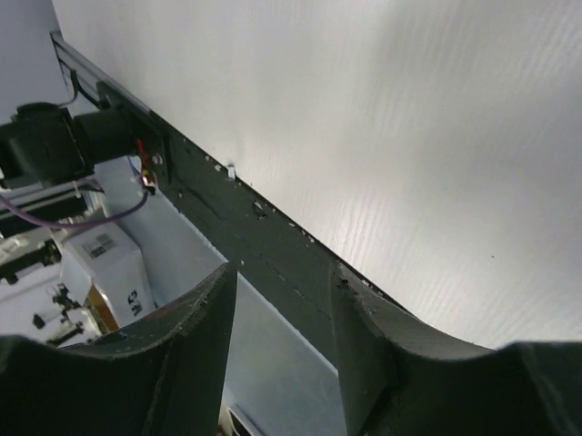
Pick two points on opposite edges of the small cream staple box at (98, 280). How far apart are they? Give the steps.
True size ~ 14.9 cm
Edge pixels: (69, 291), (143, 264)
Size in the image = sqrt((143 - 69)**2 + (291 - 264)**2) = 79 px
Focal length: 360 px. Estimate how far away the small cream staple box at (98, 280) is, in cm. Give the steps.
Depth = focal length * true size / size in the image = 360 * 14.9 / 79 = 67.9 cm
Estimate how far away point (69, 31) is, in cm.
53.5
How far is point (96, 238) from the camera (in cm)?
72.1
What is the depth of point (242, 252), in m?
0.378
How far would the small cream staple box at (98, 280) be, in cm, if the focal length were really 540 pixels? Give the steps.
Depth = focal length * true size / size in the image = 540 * 14.9 / 79 = 101.8 cm
